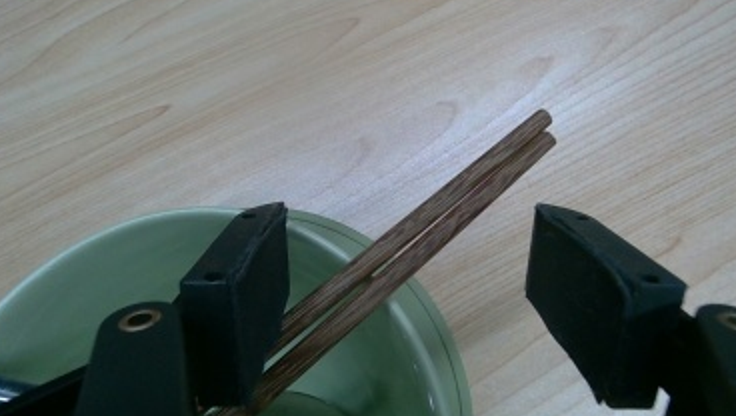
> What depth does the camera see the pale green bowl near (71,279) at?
0.109 meters
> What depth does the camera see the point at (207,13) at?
0.216 meters
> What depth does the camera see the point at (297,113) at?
0.195 meters
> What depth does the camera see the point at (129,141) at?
0.195 meters
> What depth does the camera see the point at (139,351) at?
0.061 meters
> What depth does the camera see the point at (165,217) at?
0.107 meters
